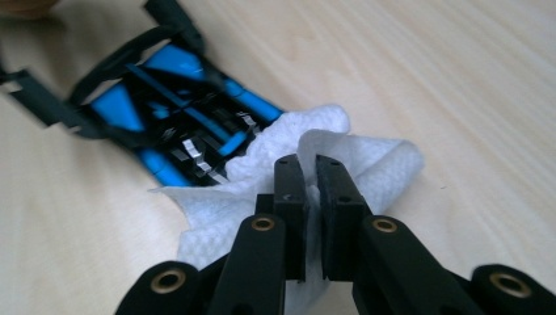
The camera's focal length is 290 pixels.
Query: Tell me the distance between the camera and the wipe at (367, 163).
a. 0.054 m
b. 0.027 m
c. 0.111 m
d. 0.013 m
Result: c. 0.111 m
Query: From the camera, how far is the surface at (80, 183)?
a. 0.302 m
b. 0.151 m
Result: b. 0.151 m
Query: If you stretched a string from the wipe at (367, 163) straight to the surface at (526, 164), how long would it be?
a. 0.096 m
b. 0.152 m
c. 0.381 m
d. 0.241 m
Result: a. 0.096 m
